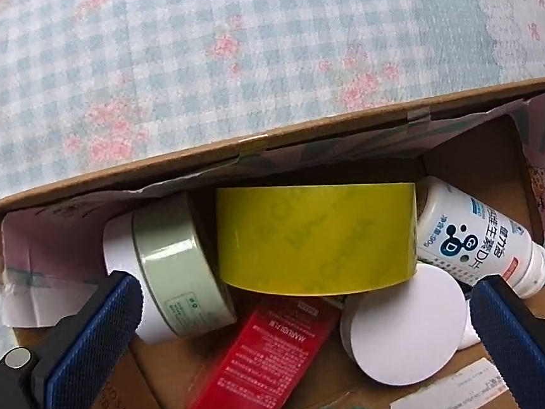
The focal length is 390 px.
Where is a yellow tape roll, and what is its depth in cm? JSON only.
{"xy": [318, 237], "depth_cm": 14.4}
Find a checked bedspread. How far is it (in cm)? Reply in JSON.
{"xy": [181, 0], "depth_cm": 21.8}
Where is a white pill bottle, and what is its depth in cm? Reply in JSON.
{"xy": [482, 244], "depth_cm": 20.1}
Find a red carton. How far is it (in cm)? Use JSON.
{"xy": [264, 373], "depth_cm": 17.8}
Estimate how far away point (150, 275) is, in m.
0.15
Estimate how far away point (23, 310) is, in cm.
11.3
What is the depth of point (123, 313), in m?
0.10
